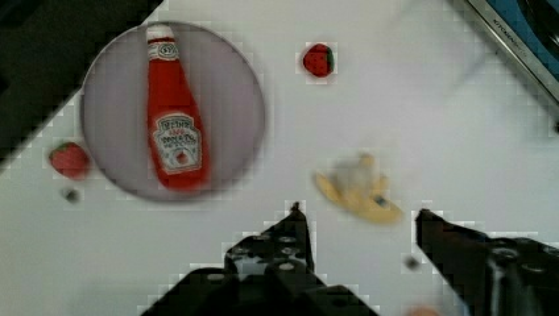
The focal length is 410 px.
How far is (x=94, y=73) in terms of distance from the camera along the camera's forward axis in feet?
1.795

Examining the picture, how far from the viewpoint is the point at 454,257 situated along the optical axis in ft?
0.487

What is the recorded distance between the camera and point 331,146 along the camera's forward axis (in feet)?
1.912

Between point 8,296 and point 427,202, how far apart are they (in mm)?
607

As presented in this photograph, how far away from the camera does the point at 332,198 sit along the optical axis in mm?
581

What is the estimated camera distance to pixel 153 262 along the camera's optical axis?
57.4cm

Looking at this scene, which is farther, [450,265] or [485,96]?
[485,96]

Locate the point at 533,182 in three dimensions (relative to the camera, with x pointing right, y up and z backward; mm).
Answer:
(358, -42, -590)

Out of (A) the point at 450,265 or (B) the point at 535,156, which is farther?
(B) the point at 535,156

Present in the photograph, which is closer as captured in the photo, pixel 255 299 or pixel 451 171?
pixel 255 299

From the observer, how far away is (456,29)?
591 millimetres

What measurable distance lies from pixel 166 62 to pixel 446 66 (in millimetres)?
393

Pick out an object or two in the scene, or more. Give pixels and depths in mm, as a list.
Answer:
- banana (359, 191): 583 mm

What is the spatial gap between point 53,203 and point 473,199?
59.3cm

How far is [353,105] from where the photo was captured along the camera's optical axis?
23.00 inches

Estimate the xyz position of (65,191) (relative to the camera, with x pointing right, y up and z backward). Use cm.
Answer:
(-30.6, -5.3, -56.7)

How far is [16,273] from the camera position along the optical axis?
56.6 cm

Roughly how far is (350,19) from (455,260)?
498 millimetres
